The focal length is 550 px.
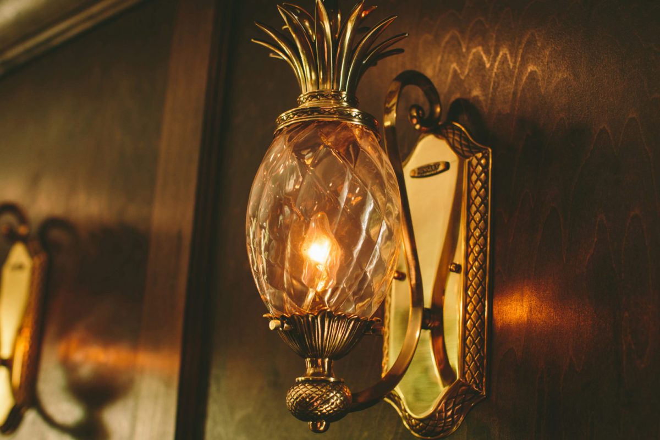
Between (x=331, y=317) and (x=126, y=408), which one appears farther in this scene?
(x=126, y=408)

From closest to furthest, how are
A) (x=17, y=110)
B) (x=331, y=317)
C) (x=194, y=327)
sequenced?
(x=331, y=317) → (x=194, y=327) → (x=17, y=110)

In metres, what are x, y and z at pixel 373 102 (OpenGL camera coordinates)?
(0.06, 0.17, -0.78)

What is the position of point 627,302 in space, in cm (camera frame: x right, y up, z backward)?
(26, -7, -48)

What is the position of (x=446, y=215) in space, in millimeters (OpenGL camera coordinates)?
(131, 5, -617)

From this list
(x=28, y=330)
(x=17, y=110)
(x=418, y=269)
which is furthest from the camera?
(x=17, y=110)

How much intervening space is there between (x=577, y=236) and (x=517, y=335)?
115 millimetres

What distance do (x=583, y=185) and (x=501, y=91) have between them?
0.15 meters

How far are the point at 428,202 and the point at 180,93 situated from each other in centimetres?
60

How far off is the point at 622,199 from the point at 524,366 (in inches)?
7.3

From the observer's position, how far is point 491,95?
2.06 feet

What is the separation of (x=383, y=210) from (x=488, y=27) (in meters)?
0.32

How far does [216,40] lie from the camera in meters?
0.99

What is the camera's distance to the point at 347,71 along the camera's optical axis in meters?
0.51

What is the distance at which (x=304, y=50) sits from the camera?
51 centimetres

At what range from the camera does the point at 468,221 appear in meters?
0.60

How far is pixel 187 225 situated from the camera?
3.10ft

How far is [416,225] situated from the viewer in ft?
2.12

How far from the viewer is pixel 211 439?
85 centimetres

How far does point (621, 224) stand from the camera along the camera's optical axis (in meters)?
0.49

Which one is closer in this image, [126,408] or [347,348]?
[347,348]

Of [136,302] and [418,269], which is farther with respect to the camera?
[136,302]

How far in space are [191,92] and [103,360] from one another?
0.54 metres
